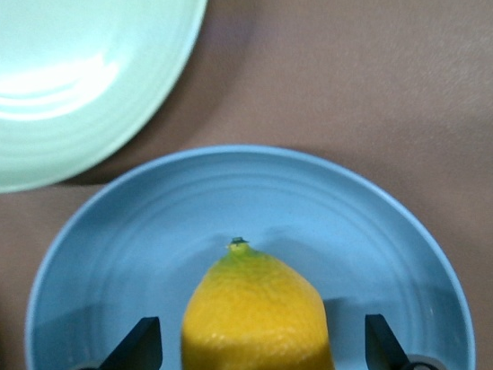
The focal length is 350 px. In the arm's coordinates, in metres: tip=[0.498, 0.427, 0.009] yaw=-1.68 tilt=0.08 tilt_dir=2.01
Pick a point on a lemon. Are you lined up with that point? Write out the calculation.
Lemon: pixel (259, 327)
Spot straight below the gripper: (264, 320)
Gap right in the picture: about 0.004 m
Gap up in the picture: about 0.021 m, ignoring height (the point only appears below the landing spot because of the viewpoint)
Picture right, in the arm's axes = (cos(yaw), sin(yaw)) = (cos(-1.68), sin(-1.68)) = (-0.109, -0.994)
Picture up, in the arm's axes = (-sin(yaw), cos(yaw)) = (0.994, -0.109)
Move = gap right * picture right + gap up * picture up = 0.004 * (-0.109, -0.994) + 0.021 * (0.994, -0.109) = (0.020, -0.006) m
New position = tip + move = (0.498, 0.427) + (0.020, -0.006) = (0.518, 0.421) m
Length of the move = sqrt(0.020^2 + (-0.006)^2) = 0.021 m
Lined up (within 0.02 m)? 0.021 >= 0.02, so no
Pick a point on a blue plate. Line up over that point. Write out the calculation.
Blue plate: pixel (356, 237)
Spot straight below the gripper: (264, 320)
Gap right in the picture: about 0.043 m
Gap up in the picture: about 0.041 m
Picture right, in the arm's axes = (cos(yaw), sin(yaw)) = (cos(-1.68), sin(-1.68)) = (-0.109, -0.994)
Picture up, in the arm's axes = (-sin(yaw), cos(yaw)) = (0.994, -0.109)
Move = gap right * picture right + gap up * picture up = 0.043 * (-0.109, -0.994) + 0.041 * (0.994, -0.109) = (0.036, -0.047) m
New position = tip + move = (0.498, 0.427) + (0.036, -0.047) = (0.534, 0.380) m
Length of the move = sqrt(0.036^2 + (-0.047)^2) = 0.059 m
Lined up already (within 0.02 m)? 0.059 >= 0.02, so no
